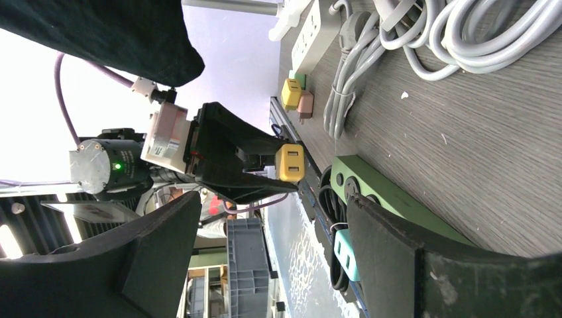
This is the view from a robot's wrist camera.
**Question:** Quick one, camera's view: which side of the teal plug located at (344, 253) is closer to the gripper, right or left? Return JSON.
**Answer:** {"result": "left"}

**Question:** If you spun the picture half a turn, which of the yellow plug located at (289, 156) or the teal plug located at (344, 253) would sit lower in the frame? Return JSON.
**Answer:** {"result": "the yellow plug"}

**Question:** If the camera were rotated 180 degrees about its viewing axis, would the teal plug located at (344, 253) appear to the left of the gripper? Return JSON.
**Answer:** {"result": "yes"}

